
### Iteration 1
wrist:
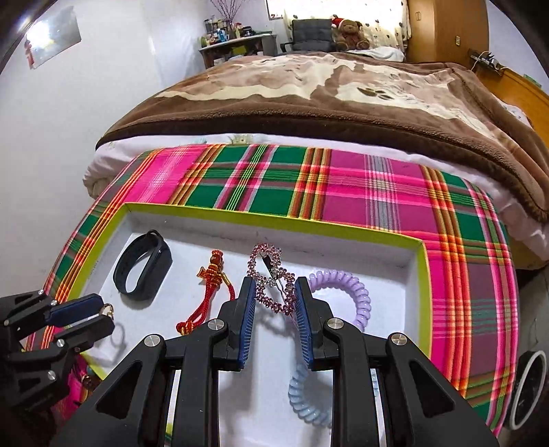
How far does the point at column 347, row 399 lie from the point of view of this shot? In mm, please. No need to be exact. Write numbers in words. forty-two millimetres

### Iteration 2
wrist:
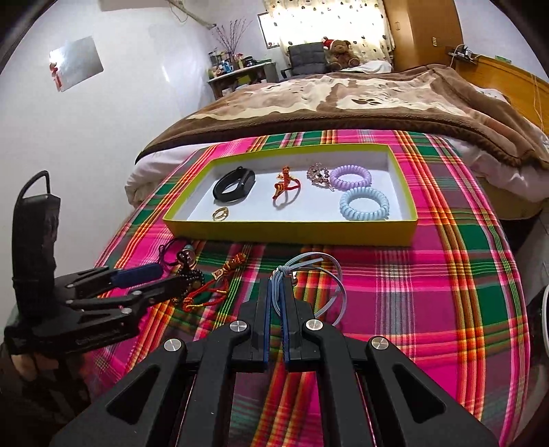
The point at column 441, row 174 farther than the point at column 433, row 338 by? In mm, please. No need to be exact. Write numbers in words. one hundred ten millimetres
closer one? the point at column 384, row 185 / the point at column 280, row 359 the point at column 280, row 359
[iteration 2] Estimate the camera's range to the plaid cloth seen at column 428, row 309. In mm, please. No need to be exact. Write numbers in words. one hundred twenty-five millimetres

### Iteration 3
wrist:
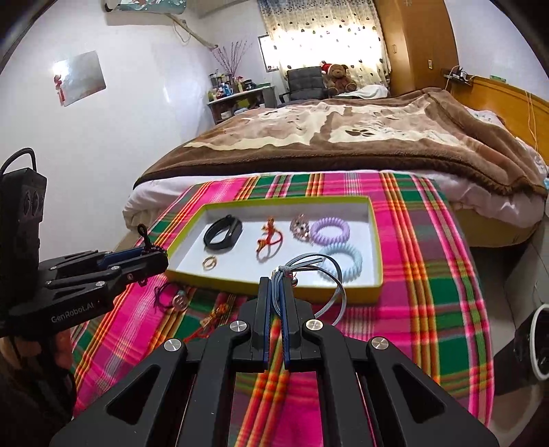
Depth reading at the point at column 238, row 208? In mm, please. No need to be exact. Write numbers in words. three hundred fifty millimetres

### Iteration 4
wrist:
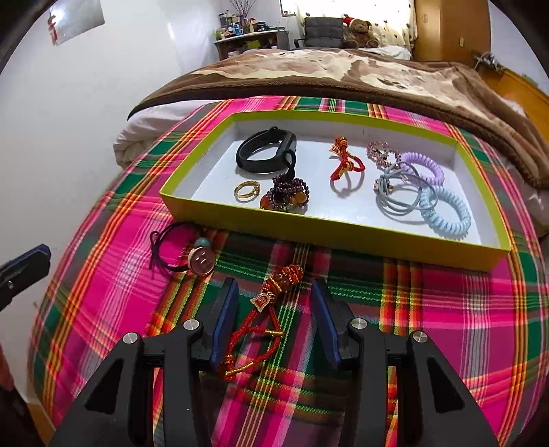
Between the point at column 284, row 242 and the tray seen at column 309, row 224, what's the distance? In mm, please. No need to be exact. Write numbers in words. thirty-one millimetres
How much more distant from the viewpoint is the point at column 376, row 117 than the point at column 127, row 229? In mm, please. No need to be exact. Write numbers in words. seventy-one millimetres
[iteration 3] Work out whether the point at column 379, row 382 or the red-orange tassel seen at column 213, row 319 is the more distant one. the red-orange tassel seen at column 213, row 319
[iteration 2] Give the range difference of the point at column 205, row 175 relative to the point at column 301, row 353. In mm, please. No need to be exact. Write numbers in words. two hundred fifty-four millimetres
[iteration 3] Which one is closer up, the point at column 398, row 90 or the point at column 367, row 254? the point at column 367, row 254
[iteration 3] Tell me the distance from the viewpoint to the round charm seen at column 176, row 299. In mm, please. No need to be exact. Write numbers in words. two hundred thirty-five millimetres
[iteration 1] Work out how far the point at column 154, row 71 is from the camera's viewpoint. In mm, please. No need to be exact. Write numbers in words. one thousand one hundred eighty-one millimetres
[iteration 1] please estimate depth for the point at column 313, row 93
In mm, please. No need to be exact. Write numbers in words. five hundred thirteen millimetres
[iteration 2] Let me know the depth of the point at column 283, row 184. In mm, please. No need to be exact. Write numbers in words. two hundred sixty-nine millimetres
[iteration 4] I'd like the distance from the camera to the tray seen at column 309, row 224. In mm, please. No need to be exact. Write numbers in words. one hundred twenty-one millimetres
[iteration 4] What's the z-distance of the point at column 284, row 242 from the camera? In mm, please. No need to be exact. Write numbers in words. one hundred forty-six millimetres
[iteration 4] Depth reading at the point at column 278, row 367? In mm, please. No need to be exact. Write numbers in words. ninety-nine millimetres
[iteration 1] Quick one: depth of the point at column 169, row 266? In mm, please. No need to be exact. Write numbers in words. one hundred sixty-six millimetres
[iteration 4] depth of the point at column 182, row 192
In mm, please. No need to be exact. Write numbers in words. one hundred seventy-five millimetres
